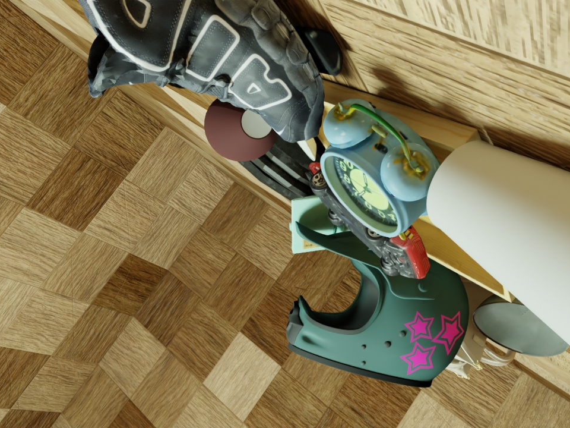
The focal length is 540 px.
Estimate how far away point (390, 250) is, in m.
0.613
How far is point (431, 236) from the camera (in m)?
0.570
